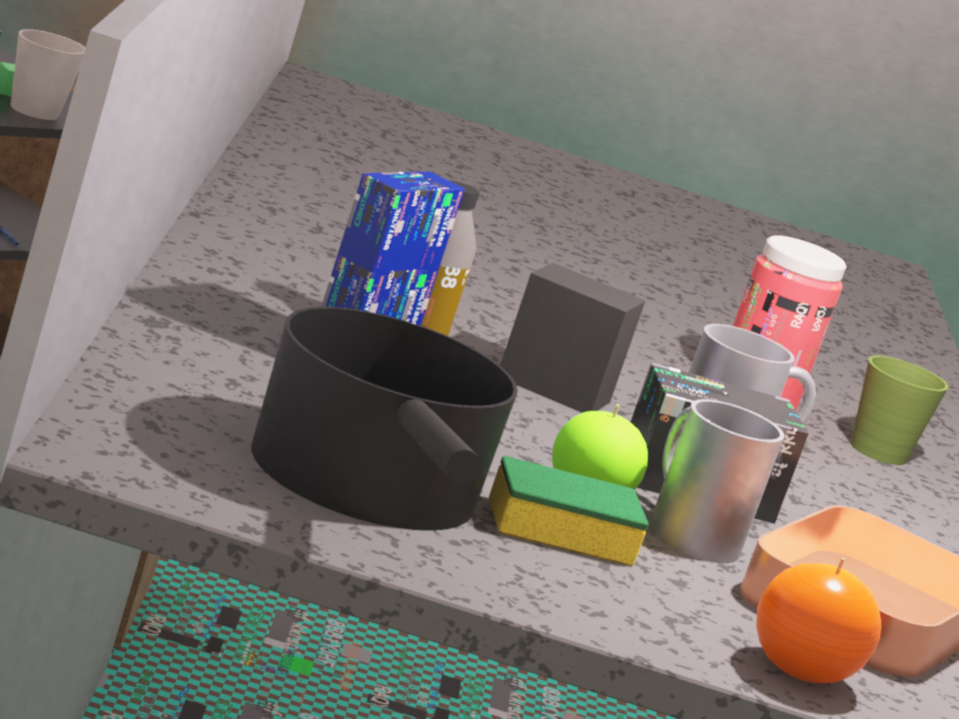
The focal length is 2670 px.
In this picture, how far from the camera is the tray at [889, 572] in centimetres?

204

Please estimate how far the mug at [713, 479] lies from the jar at [792, 301]. (Unit: centimetres)

42

What depth would a depth sensor at the camera report for the jar at [792, 301] in centimetres?

232

Guess how far the point at [45, 465] is from the lens. (Unit: centimetres)

174

I need to know which is nearer the camera, the point at [890, 457] or the mug at [713, 479].

mug at [713, 479]

What's the spatial distance between the tray at [889, 572] and the box at [394, 244] in centimetres?

46

please estimate depth for the box at [394, 244]
(Unit: centimetres)

205

The point at [871, 438] or the point at [495, 494], which one's closer?

point at [495, 494]

